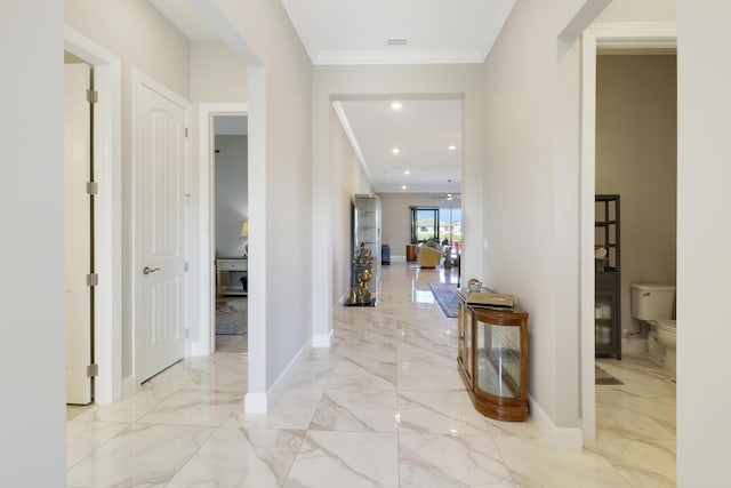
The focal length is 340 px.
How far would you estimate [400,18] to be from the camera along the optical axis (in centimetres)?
289

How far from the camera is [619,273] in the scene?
3250 mm

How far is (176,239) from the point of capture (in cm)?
322

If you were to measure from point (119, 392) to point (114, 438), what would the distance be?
569 mm

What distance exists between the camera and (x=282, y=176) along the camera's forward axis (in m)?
2.65

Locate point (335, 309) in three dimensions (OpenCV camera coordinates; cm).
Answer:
(-48, 102, 536)

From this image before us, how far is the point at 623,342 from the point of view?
3402 mm

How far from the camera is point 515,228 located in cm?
252

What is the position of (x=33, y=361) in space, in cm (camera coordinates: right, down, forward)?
(-77, 27, 79)

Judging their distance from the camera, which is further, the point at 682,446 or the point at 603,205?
the point at 603,205

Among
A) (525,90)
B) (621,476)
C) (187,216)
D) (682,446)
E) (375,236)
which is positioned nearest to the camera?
(682,446)

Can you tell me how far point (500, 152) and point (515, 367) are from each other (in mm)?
1682

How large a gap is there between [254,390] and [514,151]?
8.25 feet

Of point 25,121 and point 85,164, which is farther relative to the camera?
point 85,164

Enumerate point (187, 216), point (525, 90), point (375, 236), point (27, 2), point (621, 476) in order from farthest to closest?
point (375, 236), point (187, 216), point (525, 90), point (621, 476), point (27, 2)

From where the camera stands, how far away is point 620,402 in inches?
97.0

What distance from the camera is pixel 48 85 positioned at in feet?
2.68

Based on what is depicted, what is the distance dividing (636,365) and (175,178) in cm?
463

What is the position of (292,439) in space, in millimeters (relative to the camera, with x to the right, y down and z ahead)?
(-426, 1148, 2006)

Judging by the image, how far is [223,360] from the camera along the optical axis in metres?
3.31

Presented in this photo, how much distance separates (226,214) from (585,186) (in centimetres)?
602

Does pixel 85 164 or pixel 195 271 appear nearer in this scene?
pixel 85 164

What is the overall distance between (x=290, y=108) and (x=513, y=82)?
5.76ft
